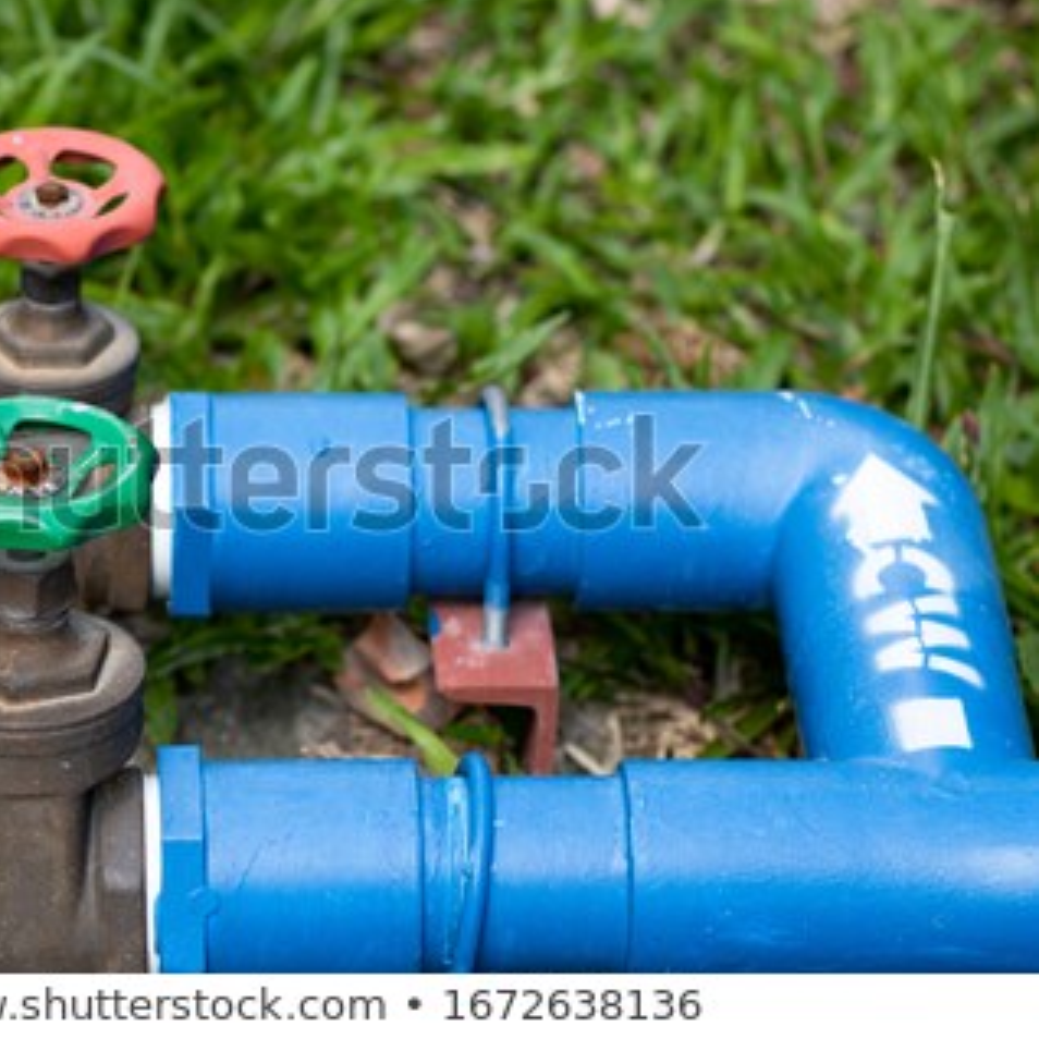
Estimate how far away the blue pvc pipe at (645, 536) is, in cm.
136.9
